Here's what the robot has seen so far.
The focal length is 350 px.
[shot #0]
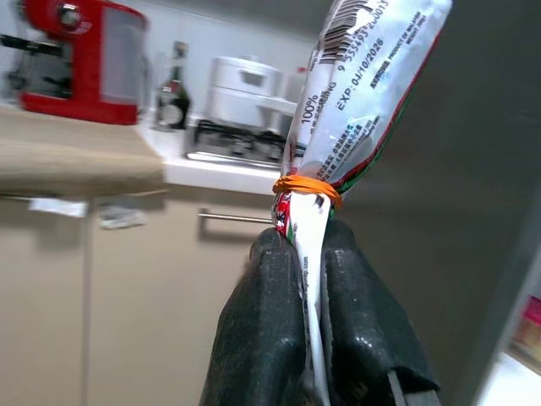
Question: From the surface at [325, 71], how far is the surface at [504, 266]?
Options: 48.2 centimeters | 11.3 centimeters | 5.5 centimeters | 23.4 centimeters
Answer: 23.4 centimeters

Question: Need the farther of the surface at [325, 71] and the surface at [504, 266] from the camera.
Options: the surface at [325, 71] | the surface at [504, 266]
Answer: the surface at [504, 266]

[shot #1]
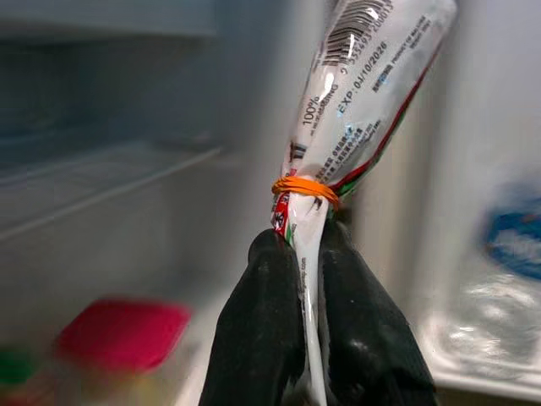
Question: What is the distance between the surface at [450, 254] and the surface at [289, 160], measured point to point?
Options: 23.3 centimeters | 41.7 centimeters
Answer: 23.3 centimeters

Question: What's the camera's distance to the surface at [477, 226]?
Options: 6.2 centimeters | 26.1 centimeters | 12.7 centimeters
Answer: 26.1 centimeters

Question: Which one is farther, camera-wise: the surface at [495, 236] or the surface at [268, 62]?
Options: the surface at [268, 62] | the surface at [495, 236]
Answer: the surface at [268, 62]

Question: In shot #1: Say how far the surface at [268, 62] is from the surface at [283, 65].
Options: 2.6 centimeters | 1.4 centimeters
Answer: 1.4 centimeters

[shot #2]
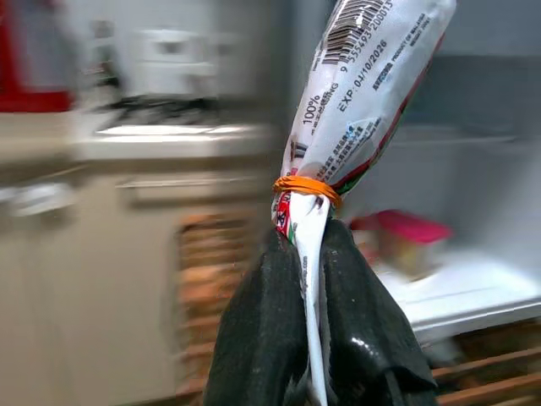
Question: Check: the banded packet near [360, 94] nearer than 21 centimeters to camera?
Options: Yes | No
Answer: Yes

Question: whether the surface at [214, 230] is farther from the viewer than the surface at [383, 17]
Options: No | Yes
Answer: Yes

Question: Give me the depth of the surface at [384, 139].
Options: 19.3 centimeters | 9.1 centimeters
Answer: 9.1 centimeters

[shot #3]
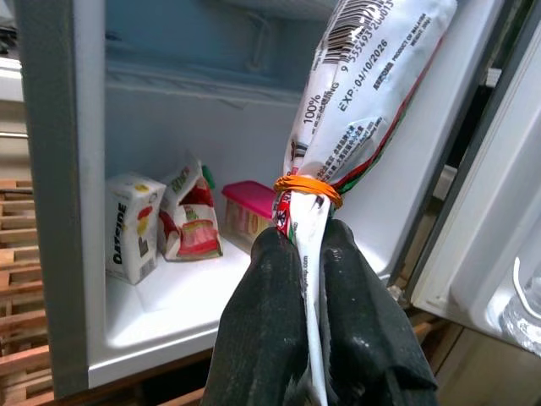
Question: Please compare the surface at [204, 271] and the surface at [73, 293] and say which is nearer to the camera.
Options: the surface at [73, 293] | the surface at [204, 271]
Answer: the surface at [73, 293]

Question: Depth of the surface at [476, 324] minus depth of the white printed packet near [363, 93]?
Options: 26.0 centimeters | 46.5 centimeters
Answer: 26.0 centimeters

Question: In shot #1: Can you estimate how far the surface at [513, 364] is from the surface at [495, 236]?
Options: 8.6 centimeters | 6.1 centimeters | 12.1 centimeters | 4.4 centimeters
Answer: 12.1 centimeters

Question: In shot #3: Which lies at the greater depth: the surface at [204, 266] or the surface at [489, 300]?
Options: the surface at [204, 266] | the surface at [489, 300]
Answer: the surface at [204, 266]

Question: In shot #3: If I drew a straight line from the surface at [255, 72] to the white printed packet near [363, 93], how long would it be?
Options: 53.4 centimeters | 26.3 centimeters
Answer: 53.4 centimeters

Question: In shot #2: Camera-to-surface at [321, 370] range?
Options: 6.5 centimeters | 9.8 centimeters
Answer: 6.5 centimeters

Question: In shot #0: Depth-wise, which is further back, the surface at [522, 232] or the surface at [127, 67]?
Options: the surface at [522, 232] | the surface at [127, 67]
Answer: the surface at [127, 67]

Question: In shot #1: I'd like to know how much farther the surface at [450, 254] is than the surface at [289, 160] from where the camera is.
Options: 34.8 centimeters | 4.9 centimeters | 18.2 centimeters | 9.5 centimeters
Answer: 18.2 centimeters

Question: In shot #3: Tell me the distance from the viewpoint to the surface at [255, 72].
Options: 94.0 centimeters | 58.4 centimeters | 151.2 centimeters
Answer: 58.4 centimeters

